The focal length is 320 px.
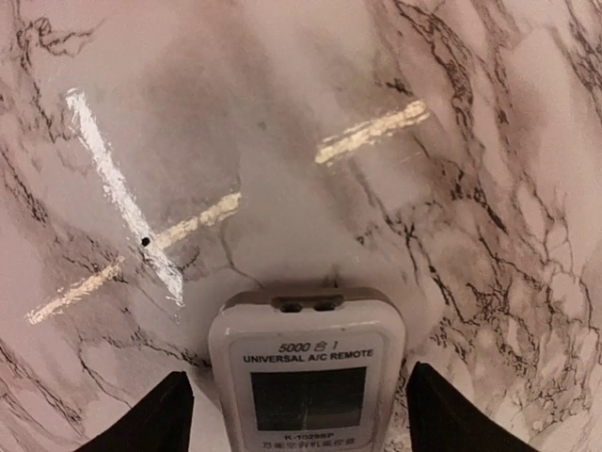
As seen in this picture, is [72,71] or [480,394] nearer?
[72,71]

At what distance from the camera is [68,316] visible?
0.09 metres

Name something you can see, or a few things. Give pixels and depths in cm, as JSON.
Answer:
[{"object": "remote control", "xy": [305, 377], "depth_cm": 7.5}]

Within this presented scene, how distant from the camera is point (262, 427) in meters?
0.08

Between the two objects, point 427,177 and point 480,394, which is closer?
point 427,177

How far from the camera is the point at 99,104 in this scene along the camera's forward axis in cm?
7.8

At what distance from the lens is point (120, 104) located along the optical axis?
3.11 inches

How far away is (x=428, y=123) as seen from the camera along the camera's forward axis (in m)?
0.08

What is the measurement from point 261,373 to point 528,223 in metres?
0.10

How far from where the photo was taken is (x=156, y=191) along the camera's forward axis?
85mm

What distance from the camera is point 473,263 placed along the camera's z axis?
0.306ft

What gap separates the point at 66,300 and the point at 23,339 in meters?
0.04

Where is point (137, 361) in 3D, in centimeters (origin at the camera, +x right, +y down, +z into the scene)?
(-5.5, 4.8, 9.8)

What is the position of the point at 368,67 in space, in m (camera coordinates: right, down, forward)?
(0.020, -0.042, 0.079)

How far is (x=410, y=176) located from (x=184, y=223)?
0.07m

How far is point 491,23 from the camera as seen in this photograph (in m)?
0.08

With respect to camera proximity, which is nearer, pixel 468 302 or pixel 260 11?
pixel 260 11

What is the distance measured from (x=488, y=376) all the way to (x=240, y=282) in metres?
0.11
